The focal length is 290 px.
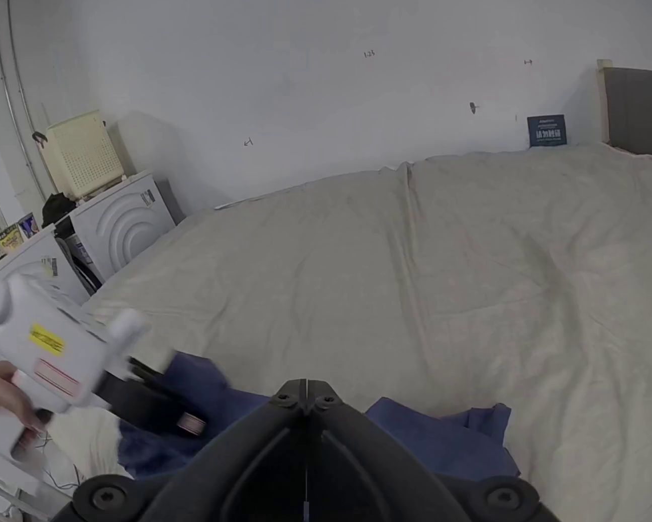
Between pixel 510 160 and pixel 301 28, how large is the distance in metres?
0.92

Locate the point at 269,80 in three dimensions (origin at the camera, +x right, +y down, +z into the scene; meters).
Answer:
(-0.230, -0.769, 1.043)

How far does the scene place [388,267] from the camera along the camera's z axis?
1.627 ft

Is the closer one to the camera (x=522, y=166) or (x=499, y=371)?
(x=499, y=371)

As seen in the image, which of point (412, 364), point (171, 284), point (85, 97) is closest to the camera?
point (412, 364)

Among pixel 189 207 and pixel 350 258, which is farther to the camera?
pixel 189 207

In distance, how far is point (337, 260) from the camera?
1.856ft

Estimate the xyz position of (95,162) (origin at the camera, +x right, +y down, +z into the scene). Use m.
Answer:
(-1.280, -0.553, 1.181)

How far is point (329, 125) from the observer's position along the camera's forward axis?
1.10 metres

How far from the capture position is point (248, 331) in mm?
456

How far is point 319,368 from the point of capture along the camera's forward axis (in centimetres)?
35.9

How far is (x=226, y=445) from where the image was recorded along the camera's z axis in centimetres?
6.4

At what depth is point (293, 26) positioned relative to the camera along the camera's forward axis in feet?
2.91

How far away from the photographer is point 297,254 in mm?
631

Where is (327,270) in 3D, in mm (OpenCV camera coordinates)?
(3, 17, 546)

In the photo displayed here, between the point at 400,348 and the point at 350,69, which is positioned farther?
the point at 350,69

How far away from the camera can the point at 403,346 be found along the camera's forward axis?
0.35 meters

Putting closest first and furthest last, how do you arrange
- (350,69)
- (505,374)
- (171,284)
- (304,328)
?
1. (505,374)
2. (304,328)
3. (171,284)
4. (350,69)

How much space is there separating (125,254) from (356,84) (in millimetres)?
1287

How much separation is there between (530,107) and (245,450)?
127.8 centimetres

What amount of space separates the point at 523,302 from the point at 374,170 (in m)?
0.82

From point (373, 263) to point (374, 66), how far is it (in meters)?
0.85

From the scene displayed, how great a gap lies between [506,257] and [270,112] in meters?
1.10
